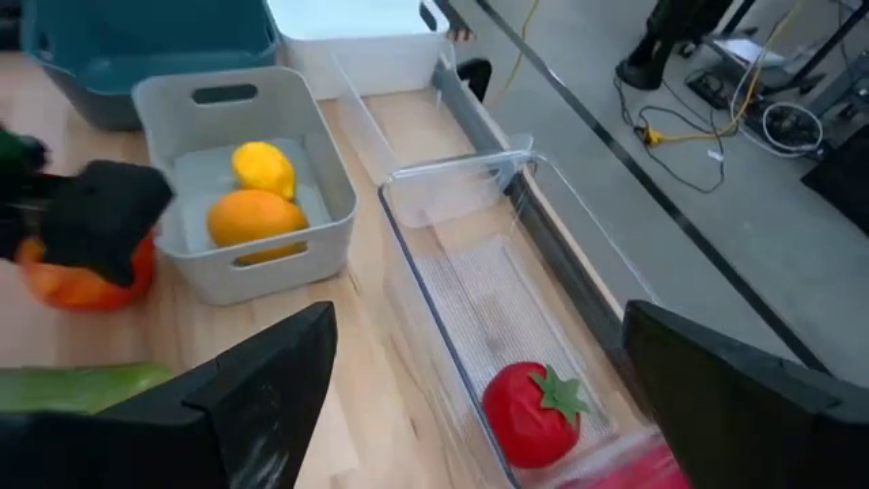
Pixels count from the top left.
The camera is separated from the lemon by 38.3 centimeters.
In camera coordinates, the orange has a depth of 33.9 centimeters.
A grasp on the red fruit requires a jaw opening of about 6.6 centimeters.
